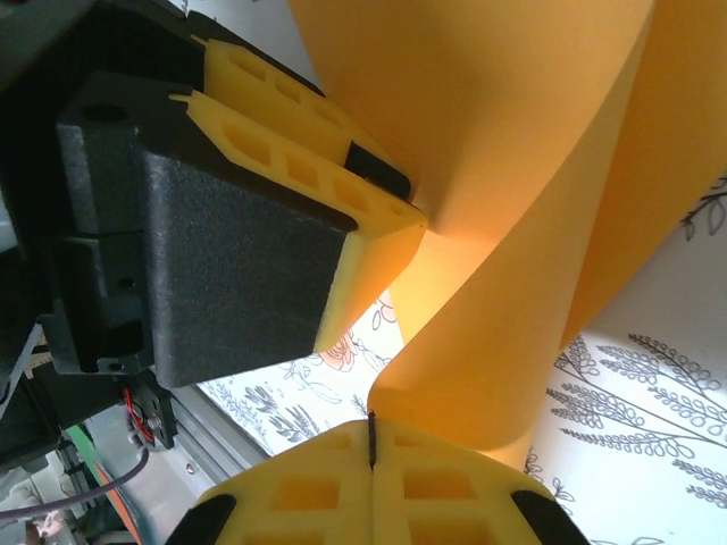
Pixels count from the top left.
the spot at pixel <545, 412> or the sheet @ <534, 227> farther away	spot at pixel <545, 412>
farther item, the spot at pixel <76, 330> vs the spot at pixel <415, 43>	spot at pixel <415, 43>
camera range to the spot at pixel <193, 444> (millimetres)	363
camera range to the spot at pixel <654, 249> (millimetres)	88
